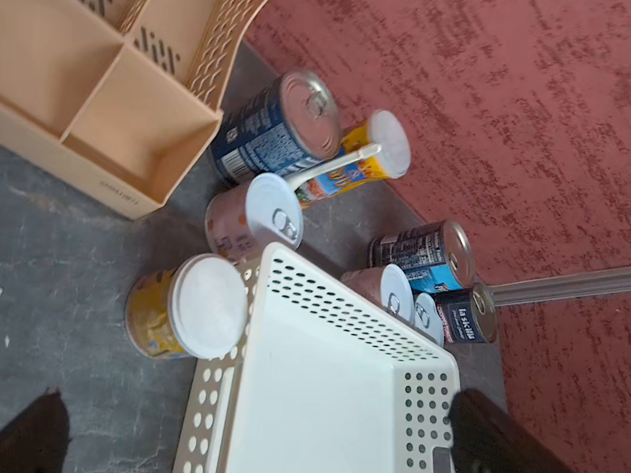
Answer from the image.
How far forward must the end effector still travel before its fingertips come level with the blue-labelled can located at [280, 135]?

27.2cm

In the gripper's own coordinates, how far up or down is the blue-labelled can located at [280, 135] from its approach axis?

3.5cm down

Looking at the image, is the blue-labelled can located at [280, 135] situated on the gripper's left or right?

Right

